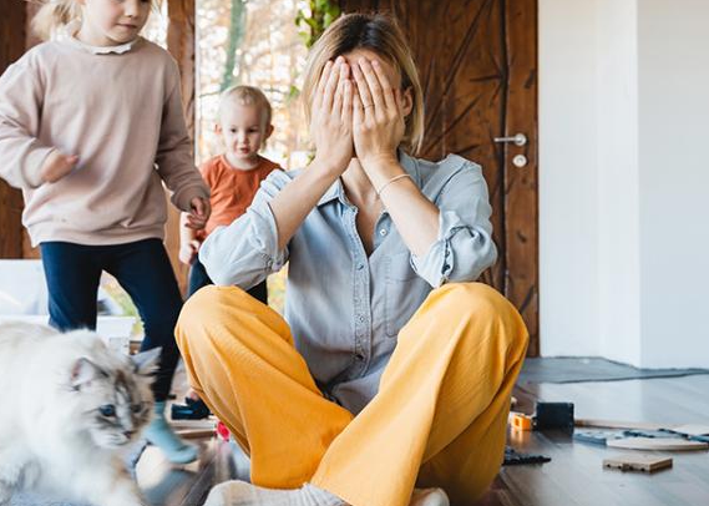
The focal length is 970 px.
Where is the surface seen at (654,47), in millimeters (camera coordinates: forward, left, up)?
(4177, -1276, 870)

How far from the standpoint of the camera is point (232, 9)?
4901mm

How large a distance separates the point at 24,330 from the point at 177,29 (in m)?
3.70

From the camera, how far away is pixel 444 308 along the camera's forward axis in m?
1.35

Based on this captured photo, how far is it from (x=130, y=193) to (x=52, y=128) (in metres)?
0.24

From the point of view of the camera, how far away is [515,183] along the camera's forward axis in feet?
15.9

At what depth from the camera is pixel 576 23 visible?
486 centimetres

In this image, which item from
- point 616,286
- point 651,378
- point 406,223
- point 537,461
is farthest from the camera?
point 616,286

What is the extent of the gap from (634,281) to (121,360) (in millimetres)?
3334

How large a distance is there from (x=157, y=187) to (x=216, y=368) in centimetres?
99

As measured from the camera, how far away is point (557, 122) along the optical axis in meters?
4.85

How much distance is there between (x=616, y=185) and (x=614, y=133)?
0.78ft

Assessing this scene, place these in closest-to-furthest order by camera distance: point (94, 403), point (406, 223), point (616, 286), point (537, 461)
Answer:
1. point (94, 403)
2. point (406, 223)
3. point (537, 461)
4. point (616, 286)

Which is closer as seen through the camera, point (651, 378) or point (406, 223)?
point (406, 223)

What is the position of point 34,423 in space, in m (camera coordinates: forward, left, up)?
(1.29, 0.43, -0.23)

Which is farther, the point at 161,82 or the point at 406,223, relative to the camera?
the point at 161,82

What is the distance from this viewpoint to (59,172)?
6.63ft

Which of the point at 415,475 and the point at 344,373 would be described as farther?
the point at 344,373

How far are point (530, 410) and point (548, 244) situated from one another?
207 centimetres

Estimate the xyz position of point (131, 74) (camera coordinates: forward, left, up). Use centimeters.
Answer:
(229, 53, 42)

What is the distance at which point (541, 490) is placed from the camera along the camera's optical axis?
1824 mm

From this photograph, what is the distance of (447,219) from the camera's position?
147 cm

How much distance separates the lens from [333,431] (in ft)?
4.74
